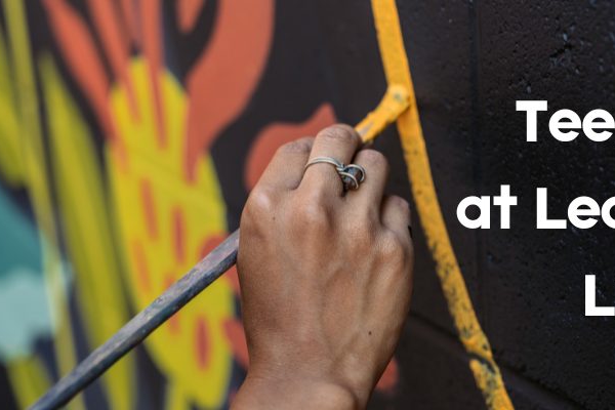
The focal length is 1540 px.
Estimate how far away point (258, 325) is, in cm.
62.5
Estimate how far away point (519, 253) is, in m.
0.705
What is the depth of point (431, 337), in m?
0.799
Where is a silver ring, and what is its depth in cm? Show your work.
Location: (343, 171)
Endpoints: (313, 158), (364, 180)
Span in pixels = √((364 - 313)² + (180 - 158)²) = 56 px
Real span ≈ 2.3 cm
Distance from the camera = focal length · real span / span in pixels = 1540 · 2.3 / 56 = 63.2 cm
